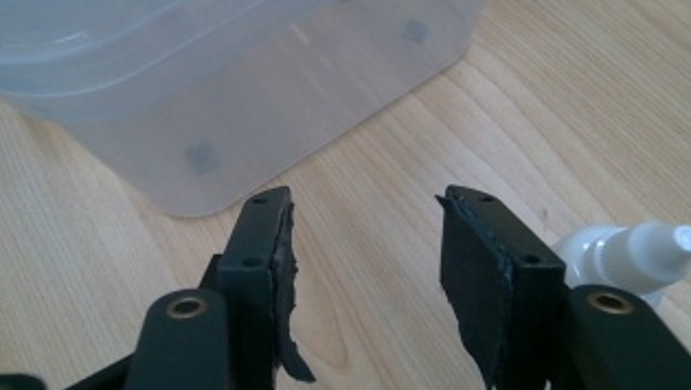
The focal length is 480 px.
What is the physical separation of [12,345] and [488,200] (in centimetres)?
18.6

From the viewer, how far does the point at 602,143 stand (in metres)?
0.21

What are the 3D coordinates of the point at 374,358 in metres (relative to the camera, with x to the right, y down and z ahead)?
(0.010, 0.061, 0.178)

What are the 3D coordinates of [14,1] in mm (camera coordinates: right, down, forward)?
(-65, -38, 90)

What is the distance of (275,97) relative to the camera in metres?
0.16

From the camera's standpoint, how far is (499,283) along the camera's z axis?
7.6 cm

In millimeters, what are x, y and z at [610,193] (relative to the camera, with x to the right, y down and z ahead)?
(111, -1, 204)

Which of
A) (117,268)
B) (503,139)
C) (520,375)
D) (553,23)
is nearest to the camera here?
(520,375)

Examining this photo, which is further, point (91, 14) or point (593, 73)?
point (593, 73)

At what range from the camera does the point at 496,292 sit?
0.08 meters

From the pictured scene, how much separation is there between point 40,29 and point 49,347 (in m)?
0.14

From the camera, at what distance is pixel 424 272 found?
190 millimetres

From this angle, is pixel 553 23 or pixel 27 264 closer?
pixel 27 264

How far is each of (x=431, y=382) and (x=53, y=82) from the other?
152 mm

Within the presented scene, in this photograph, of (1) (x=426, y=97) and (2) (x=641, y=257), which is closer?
(2) (x=641, y=257)

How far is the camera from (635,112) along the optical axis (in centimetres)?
21.8

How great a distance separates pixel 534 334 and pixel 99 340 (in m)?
0.17

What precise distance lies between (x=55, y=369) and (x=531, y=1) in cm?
27.0

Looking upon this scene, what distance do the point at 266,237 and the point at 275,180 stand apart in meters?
0.12

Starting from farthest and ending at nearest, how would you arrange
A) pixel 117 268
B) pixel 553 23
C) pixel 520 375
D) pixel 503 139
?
pixel 553 23 > pixel 503 139 > pixel 117 268 > pixel 520 375

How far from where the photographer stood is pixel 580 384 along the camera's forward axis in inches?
2.57

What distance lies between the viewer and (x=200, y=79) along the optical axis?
13.1cm

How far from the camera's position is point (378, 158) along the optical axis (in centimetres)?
20.9
